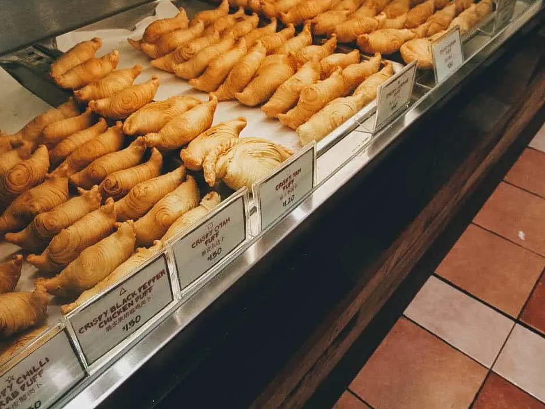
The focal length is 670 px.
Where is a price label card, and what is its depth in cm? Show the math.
Location: (122, 309)
Edges: (80, 344), (169, 271)
Size in pixels = sqrt((169 - 80)**2 + (344 - 271)**2) = 115 px
Actual size ~ 9.5 cm
Depth = focal length * actual size / size in pixels = 670 * 9.5 / 115 = 55.3 cm
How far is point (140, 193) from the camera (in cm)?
71.3
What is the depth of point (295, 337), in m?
0.79
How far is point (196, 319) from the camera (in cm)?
60.4
